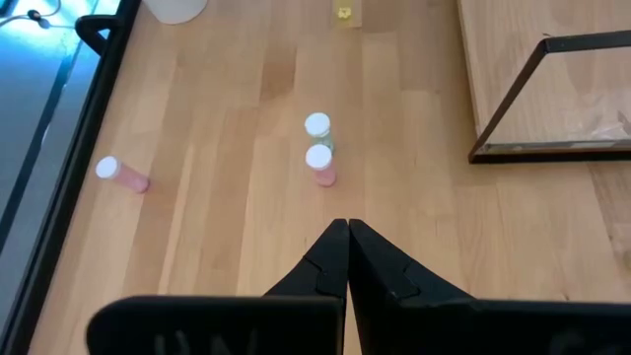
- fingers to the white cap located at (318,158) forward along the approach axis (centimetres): 21
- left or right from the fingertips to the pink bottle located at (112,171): left
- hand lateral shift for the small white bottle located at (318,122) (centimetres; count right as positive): -1
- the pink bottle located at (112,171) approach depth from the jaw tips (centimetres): 24
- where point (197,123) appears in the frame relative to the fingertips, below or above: above
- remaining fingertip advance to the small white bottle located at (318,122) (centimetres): 24
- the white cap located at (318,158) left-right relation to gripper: left
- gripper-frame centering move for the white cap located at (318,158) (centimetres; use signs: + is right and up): (-1, -3)
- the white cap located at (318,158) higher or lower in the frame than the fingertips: higher
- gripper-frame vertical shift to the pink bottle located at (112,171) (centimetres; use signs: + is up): -6
